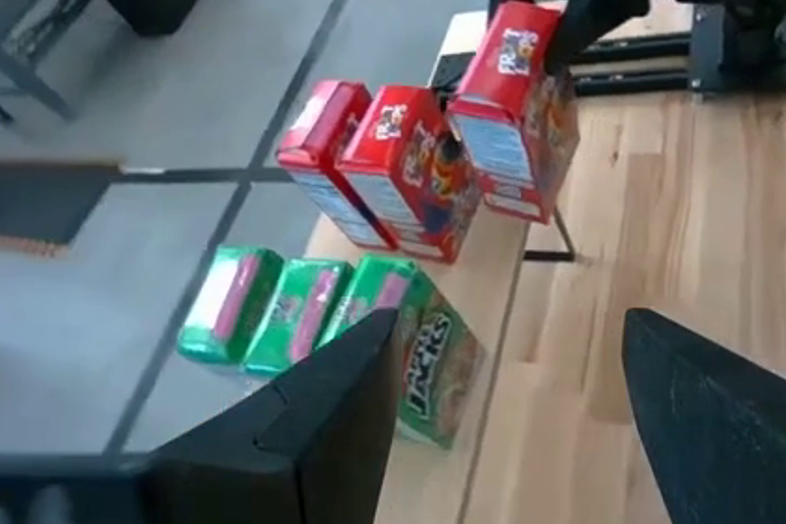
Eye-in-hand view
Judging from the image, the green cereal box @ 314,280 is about 7.1 cm long.
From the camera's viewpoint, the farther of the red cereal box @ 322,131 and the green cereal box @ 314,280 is the red cereal box.
